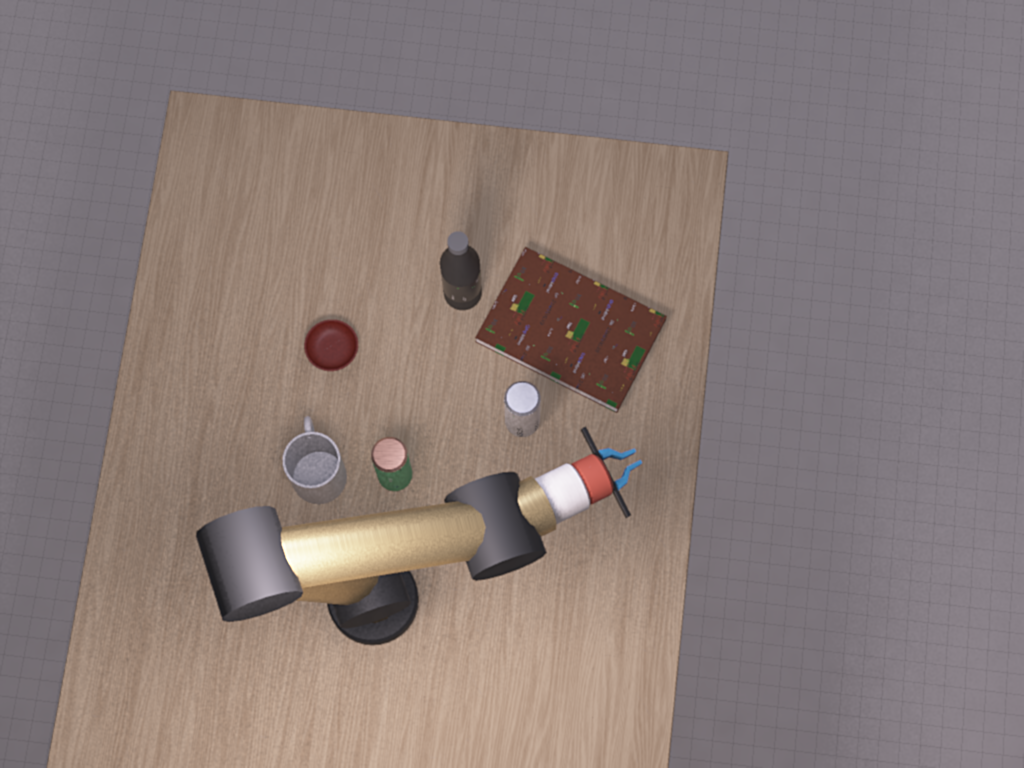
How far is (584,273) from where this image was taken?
2999 mm

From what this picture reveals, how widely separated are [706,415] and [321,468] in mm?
995

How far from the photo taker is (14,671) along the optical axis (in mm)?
3537

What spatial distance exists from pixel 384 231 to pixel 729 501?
3.164ft

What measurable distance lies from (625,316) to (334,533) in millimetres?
758

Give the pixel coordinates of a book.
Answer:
(570, 329)

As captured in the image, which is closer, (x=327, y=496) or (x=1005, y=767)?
(x=327, y=496)

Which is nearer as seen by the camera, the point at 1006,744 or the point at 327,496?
the point at 327,496

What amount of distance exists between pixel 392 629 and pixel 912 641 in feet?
3.830

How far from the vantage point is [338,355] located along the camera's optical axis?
296.2 centimetres

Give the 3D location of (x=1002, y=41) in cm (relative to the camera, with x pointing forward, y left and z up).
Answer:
(386.5, -98.1, 68.5)

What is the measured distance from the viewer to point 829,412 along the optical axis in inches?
144.07

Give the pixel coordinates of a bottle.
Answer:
(460,273)

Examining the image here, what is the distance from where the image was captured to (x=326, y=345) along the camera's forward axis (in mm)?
2966

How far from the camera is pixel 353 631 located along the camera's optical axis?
9.238 ft

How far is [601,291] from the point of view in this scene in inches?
116.85

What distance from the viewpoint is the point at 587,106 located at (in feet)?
12.574

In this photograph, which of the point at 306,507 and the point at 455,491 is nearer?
the point at 455,491

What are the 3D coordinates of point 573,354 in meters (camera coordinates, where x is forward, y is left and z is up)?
(2.941, -0.094, 0.045)
